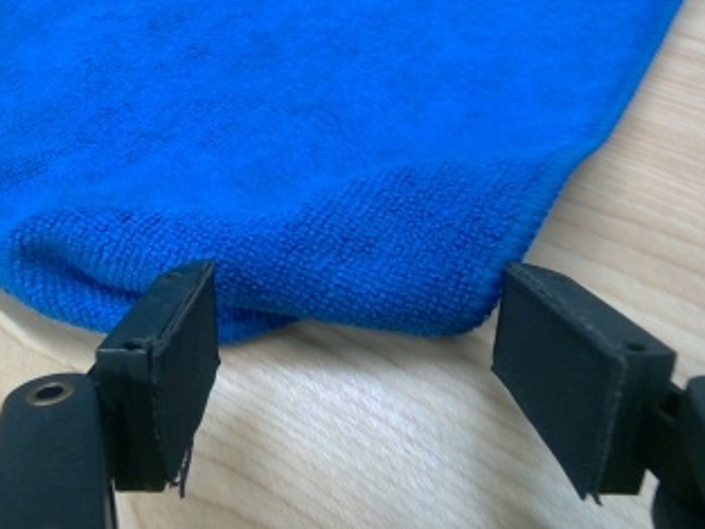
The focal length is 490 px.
Check the photo: how much farther is the spot at pixel (663, 253) than the spot at pixel (647, 365)? [centimetres] 6.7
Check the photo: how much farther is the spot at pixel (541, 59) than the spot at pixel (120, 437)? [centimetres] 10.7
Check the photo: how much farther is the spot at pixel (203, 102) than the spot at pixel (50, 415)? [centimetres] 11.1
Can you estimate how far the spot at pixel (647, 365) is from the spot at pixel (50, 415)? [centimetres] 7.6
